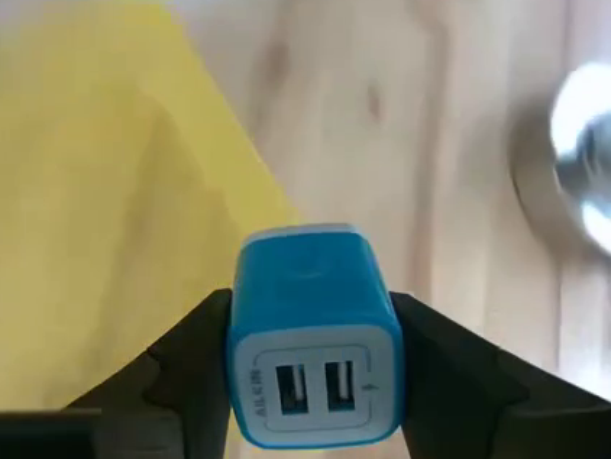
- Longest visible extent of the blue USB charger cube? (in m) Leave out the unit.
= 0.046
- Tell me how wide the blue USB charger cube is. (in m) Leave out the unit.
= 0.030
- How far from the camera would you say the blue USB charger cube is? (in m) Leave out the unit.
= 0.080
